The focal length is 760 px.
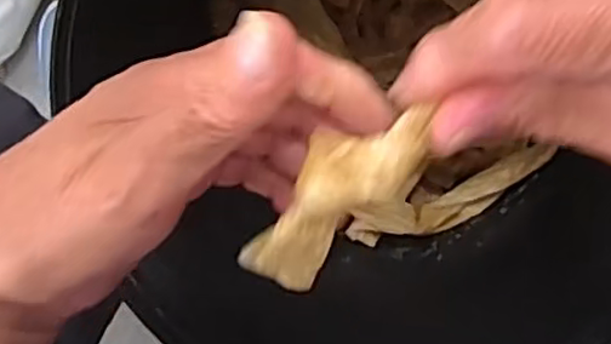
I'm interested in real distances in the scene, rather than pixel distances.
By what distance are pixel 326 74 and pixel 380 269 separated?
328mm

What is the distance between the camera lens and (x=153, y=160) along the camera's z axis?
209mm

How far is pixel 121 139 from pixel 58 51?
0.16m

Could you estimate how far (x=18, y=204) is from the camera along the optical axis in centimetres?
21.9

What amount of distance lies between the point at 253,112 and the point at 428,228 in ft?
1.32

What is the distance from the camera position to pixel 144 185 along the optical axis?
20.9 centimetres

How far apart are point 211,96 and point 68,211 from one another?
0.165 ft

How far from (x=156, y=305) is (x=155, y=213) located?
18.3 cm

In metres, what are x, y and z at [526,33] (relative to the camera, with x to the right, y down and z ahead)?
(0.054, -0.034, 0.181)

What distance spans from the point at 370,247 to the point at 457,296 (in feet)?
0.30

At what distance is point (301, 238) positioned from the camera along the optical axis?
23.1cm

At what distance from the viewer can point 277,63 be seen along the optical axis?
19.8 cm

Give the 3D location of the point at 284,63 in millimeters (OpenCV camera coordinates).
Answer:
(-5, -29, 199)

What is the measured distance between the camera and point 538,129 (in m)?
0.21

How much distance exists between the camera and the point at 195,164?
0.21m

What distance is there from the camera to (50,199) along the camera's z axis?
0.21 m

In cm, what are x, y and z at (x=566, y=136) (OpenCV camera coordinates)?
(7.1, -1.0, 20.5)

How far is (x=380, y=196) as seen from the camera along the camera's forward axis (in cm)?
21.4
